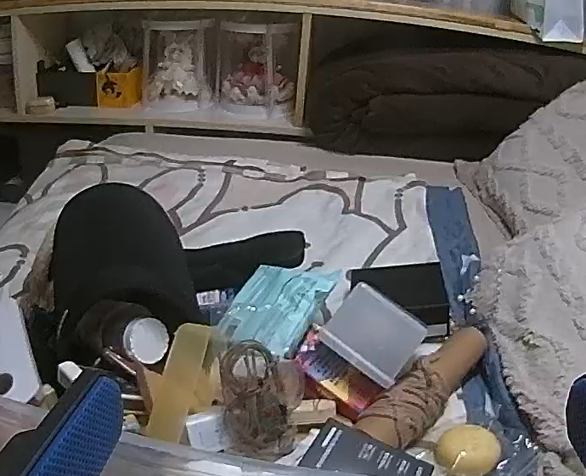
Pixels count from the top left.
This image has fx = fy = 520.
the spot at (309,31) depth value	100 cm
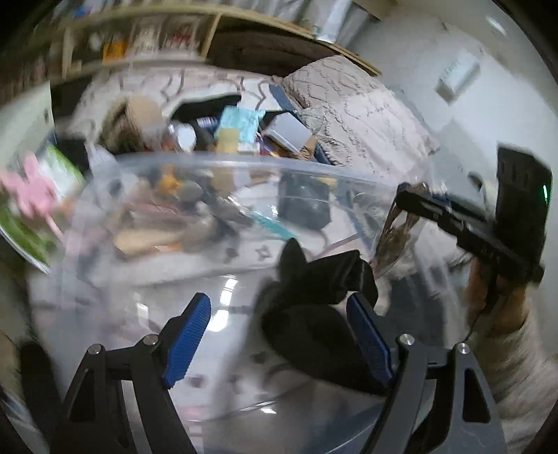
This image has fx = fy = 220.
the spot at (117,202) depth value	27 cm
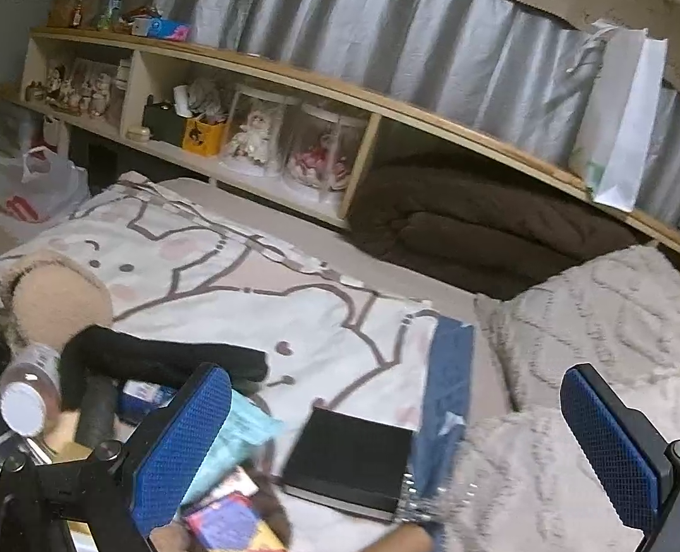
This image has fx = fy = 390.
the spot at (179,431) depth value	8 cm
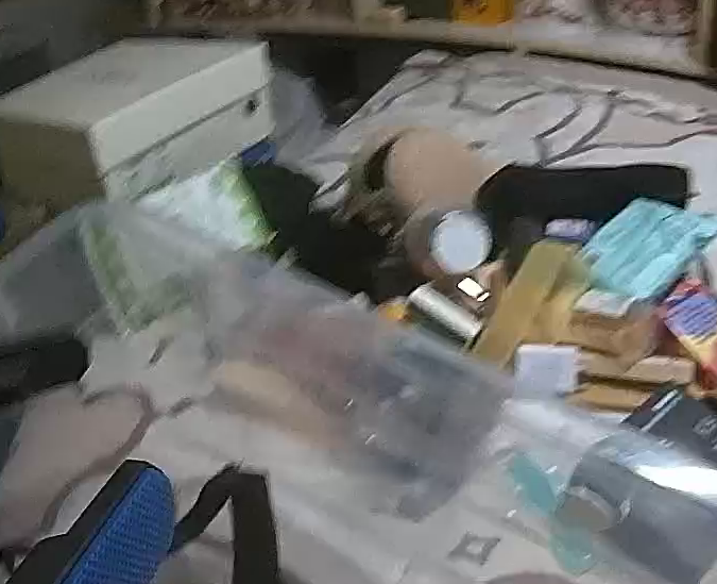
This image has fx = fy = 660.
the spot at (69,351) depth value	18 cm
